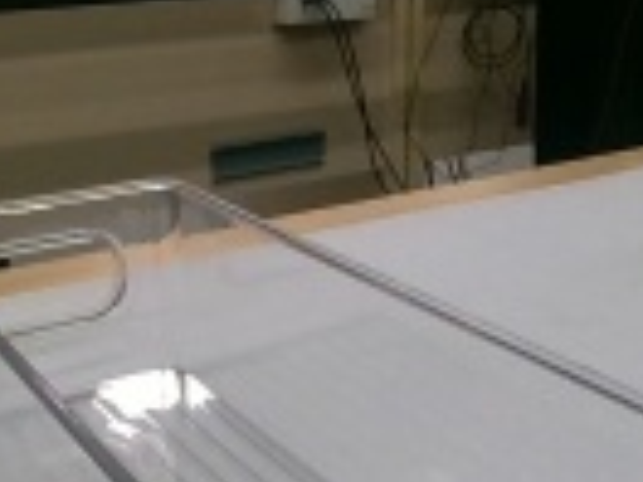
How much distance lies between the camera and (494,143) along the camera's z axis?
203.0 cm

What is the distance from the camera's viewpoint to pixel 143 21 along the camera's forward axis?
1.583m

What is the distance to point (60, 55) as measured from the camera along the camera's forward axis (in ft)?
5.024

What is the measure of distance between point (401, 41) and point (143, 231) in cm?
154.5

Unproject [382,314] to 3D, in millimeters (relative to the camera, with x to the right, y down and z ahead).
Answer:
(15, 19, 270)

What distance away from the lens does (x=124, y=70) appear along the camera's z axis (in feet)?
5.220

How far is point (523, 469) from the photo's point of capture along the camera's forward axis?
235 mm

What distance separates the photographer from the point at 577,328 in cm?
43.3

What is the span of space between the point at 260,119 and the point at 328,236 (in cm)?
121.2

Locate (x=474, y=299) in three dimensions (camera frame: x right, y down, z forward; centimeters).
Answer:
(6.6, 2.6, 46.5)

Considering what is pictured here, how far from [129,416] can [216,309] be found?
4.7cm

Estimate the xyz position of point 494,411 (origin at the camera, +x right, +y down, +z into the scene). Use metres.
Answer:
(0.039, 0.039, 0.240)

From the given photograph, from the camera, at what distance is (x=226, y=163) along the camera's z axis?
68.39 inches

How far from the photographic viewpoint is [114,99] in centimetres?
159.7

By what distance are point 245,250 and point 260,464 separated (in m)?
0.066

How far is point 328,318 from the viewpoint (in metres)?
0.291

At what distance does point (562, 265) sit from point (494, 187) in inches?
8.38
